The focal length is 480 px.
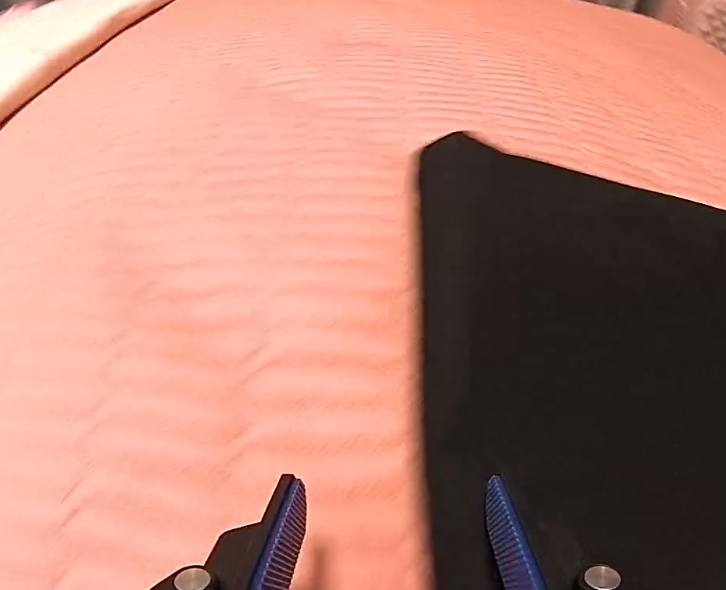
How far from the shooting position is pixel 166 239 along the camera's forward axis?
0.254 metres

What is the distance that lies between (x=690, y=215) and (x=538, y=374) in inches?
6.95

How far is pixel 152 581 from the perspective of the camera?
5.33 inches

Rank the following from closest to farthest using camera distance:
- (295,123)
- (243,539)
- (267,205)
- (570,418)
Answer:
1. (243,539)
2. (570,418)
3. (267,205)
4. (295,123)

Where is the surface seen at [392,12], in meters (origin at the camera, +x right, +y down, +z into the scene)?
(0.031, -0.378, 0.567)

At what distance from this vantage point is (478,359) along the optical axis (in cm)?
19.0

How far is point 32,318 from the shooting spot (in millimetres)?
218

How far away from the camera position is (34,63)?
0.438 meters

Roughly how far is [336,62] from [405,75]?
71 millimetres

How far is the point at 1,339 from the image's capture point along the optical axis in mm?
209

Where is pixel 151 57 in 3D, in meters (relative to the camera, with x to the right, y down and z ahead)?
(-0.247, -0.284, 0.480)

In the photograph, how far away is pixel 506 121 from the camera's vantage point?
34.5 cm

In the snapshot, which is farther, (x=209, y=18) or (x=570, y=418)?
(x=209, y=18)

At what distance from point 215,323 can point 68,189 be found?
0.191 metres

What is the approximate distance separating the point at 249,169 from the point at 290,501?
23.9 centimetres

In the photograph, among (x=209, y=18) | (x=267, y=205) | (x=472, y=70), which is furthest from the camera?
(x=209, y=18)

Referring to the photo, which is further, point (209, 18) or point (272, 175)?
point (209, 18)

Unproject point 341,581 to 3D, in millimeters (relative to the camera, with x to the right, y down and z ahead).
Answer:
(-8, 92, 138)

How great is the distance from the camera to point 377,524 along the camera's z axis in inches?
6.00

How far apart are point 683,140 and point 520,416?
0.355 metres

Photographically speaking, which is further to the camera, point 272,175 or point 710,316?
point 272,175

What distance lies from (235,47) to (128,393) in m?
0.428

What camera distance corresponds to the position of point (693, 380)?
6.84 inches
